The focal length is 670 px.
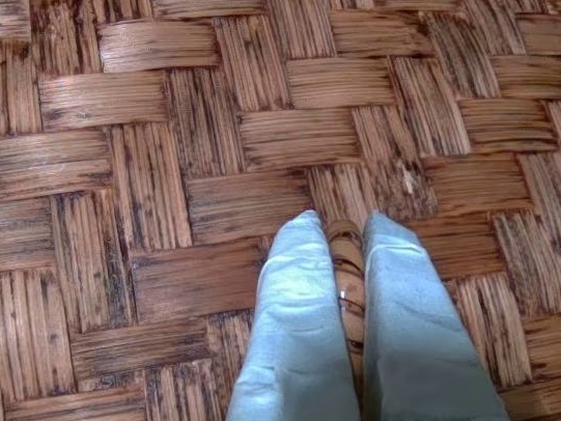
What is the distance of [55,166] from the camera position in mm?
139

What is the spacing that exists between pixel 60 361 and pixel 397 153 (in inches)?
3.35

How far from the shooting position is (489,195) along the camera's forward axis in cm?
15.4

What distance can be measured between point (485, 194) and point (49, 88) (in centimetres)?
10.0

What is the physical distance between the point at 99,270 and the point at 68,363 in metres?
0.02

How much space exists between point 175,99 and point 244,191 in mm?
26

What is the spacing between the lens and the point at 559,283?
14.7 cm

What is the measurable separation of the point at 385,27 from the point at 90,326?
0.324 ft

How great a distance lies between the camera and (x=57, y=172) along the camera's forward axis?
139 mm

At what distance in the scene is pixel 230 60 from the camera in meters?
0.15

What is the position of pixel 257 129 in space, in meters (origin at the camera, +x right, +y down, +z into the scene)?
(-0.005, -0.018, 0.150)

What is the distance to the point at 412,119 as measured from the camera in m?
0.16

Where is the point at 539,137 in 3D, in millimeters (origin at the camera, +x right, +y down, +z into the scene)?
(63, -18, 161)

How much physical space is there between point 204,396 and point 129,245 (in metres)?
0.03

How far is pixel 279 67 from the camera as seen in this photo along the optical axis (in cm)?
15.6

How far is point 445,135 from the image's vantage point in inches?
6.22

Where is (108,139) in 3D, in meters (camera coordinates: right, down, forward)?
(-0.037, -0.015, 0.142)

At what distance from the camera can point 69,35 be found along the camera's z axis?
15.0cm
